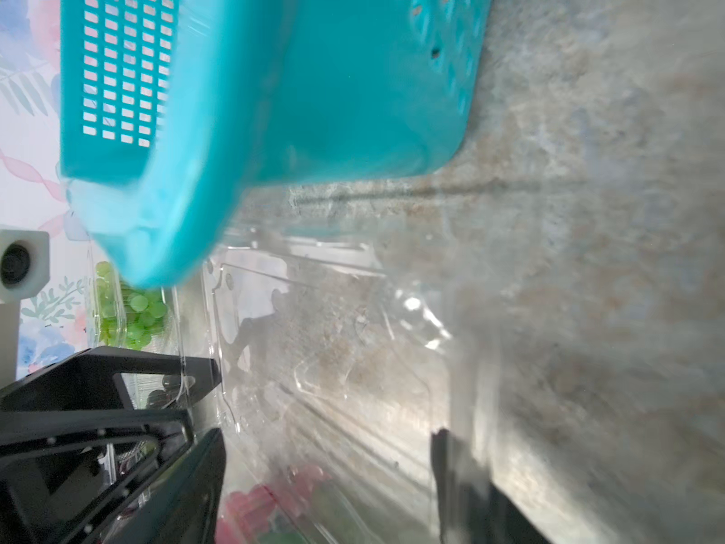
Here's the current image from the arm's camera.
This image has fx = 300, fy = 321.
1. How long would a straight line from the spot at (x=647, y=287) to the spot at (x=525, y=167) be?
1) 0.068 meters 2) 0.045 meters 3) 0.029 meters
2) 0.045 meters
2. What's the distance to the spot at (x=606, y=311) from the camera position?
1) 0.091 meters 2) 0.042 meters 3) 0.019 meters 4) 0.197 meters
1) 0.091 meters
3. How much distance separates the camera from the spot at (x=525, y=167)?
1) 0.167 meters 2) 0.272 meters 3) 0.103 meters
3) 0.103 meters
